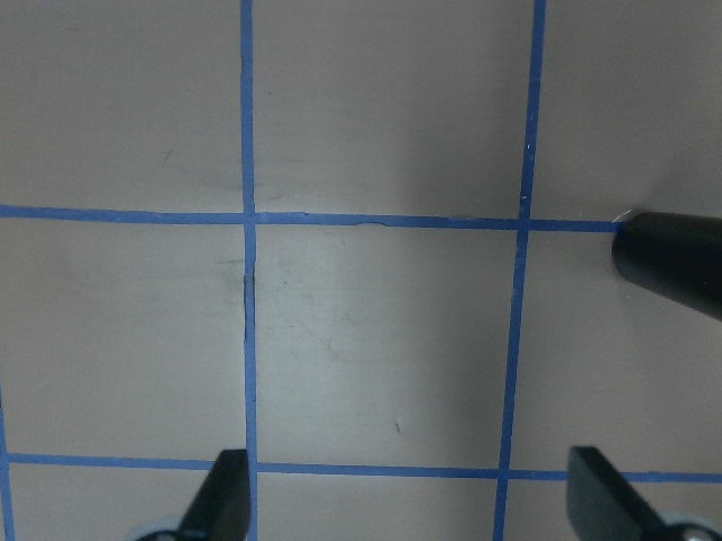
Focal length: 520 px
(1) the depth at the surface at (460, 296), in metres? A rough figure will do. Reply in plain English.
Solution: The surface at (460, 296) sits about 0.47 m away.
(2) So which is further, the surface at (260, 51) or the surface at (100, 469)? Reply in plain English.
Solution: The surface at (100, 469), it's more distant.
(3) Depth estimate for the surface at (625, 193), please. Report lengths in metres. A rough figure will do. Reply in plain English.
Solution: 0.45 m from the camera.
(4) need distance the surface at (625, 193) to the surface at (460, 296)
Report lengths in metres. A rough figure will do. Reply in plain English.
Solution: My estimate is 0.17 m.
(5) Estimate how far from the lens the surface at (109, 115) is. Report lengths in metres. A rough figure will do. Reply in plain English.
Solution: It's roughly 0.45 m from the lens.
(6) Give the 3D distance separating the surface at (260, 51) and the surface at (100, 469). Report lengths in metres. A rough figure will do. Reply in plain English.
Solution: Around 0.42 m, point to point.
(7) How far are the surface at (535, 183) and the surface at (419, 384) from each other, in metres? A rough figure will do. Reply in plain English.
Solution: About 0.21 m apart.
